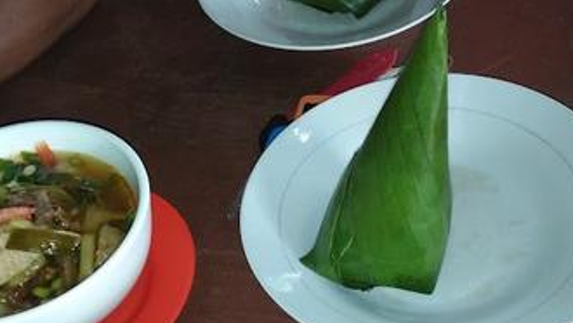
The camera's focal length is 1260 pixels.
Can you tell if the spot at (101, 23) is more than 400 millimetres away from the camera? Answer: Yep.
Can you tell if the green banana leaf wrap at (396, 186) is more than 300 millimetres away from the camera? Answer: Yep.
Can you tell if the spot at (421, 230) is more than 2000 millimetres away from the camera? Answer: Nope.
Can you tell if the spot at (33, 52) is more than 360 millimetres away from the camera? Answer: Yep.
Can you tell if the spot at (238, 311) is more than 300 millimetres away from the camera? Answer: Yep.
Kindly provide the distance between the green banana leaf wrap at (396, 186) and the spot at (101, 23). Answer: Approx. 282 millimetres.
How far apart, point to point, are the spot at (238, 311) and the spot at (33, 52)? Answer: Approx. 241 millimetres.
